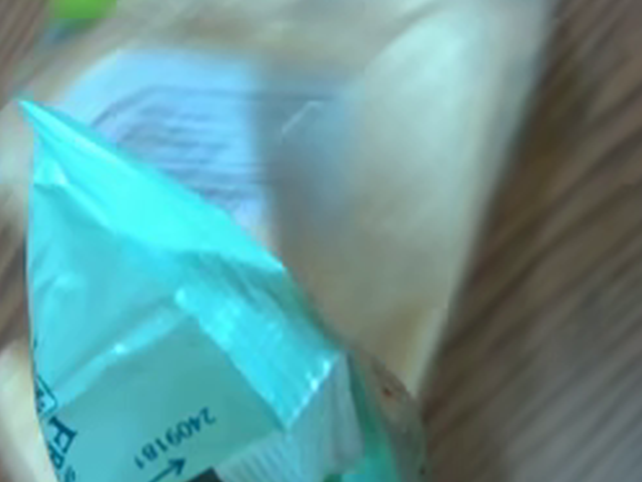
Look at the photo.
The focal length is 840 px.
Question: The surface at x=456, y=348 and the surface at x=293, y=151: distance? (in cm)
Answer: 8.1 cm

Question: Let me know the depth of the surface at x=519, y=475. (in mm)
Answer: 271 mm

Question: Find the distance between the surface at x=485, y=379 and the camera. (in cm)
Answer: 27.0 cm

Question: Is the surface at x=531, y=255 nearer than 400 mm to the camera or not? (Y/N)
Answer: Y

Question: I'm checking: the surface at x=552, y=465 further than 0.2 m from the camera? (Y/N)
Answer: Y

